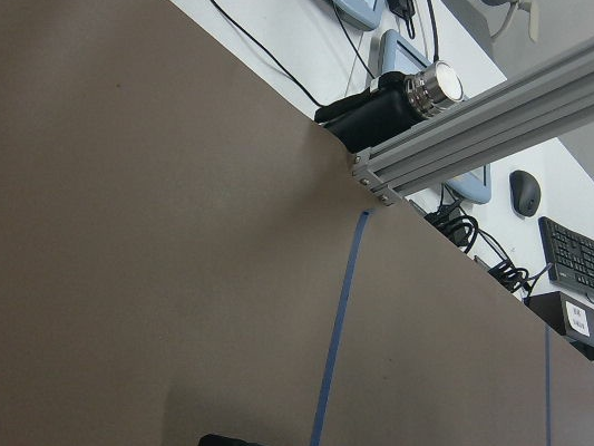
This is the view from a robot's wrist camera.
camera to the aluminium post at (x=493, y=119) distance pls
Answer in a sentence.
It's 46.6 centimeters away.
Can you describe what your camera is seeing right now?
I see a brown surface marked with blue strips, with a grey metal beam jutting in from the right and a white desk behind it holding a black bottle with a silver top, cables, a mouse and a keyboard.
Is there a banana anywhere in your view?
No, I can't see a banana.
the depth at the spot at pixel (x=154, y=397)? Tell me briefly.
Roughly 36.0 centimeters.
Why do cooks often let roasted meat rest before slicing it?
Resting helps the meat hold on to its juices, so less runs out when it's cut.
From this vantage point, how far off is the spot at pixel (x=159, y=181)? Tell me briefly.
Roughly 41.4 centimeters.
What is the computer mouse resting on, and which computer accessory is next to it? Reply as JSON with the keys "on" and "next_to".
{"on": "white desk", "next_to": "black keyboard"}
